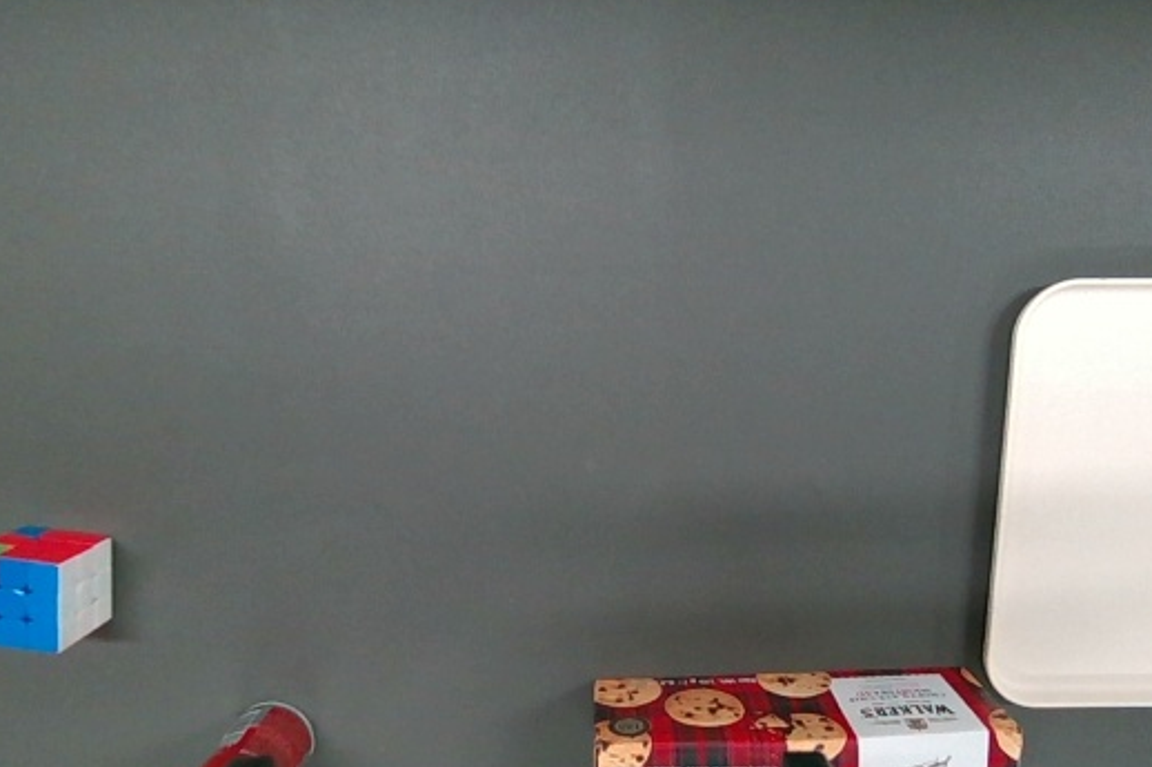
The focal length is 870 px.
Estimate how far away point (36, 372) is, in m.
0.510
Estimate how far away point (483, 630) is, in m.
0.543
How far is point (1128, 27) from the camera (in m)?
0.476
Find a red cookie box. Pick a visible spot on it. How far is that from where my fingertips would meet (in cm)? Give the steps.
Where the fingertips would meet: at (523, 756), depth ~ 16.3 cm
Red cookie box: at (904, 734), depth ~ 47.3 cm
Forward = object depth - fingertip depth = 47.3 - 16.3 = 31.0 cm
Right of the fingertips ~ 18.7 cm
Down from the fingertips ~ 8.8 cm
Distance = sqrt(forward**2 + right**2 + down**2) = sqrt(31.0**2 + 18.7**2 + 8.8**2) = 37.3 cm
